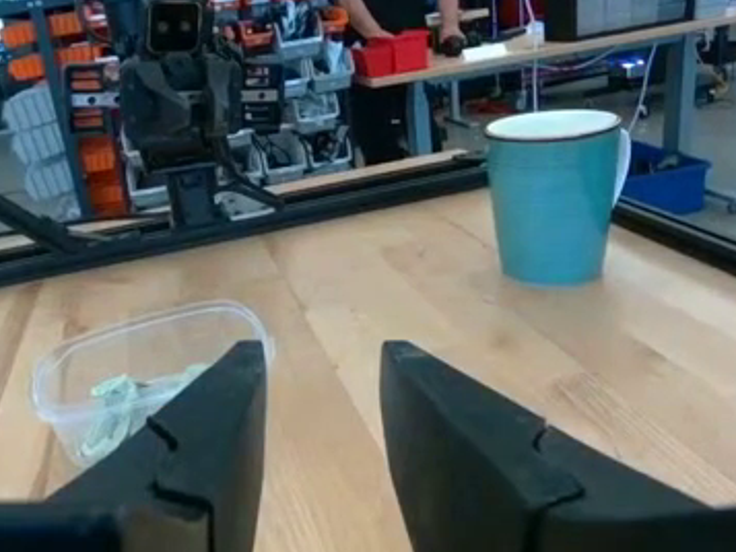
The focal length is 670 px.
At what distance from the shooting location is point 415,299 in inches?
21.10

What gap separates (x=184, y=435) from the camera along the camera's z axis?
0.228ft

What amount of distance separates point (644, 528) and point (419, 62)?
7.648 ft

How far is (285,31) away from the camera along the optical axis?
2.103 m

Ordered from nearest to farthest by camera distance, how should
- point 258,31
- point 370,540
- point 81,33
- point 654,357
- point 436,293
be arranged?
point 370,540
point 654,357
point 436,293
point 258,31
point 81,33

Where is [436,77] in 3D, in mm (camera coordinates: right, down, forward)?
(216, -661, 2255)

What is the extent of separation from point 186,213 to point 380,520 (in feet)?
1.498

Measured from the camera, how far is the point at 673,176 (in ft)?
8.706

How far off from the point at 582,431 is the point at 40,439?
31.9 centimetres

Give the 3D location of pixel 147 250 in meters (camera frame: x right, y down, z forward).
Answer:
(-0.233, -0.027, 0.678)

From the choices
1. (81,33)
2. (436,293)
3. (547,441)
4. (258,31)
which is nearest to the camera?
(547,441)

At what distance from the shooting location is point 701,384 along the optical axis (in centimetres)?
41.1

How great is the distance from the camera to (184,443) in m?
0.067

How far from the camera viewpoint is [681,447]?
0.364m

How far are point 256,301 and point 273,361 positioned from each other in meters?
0.102

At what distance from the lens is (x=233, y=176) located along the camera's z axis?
0.710m

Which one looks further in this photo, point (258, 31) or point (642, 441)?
point (258, 31)

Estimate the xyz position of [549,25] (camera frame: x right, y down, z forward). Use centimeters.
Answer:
(63.8, -90.3, 250.0)

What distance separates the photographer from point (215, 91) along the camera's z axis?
0.521 meters

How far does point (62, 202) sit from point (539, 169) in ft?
7.885

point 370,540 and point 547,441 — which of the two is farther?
point 370,540

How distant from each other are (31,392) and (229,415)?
1.448 ft

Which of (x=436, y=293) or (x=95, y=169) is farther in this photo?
(x=95, y=169)
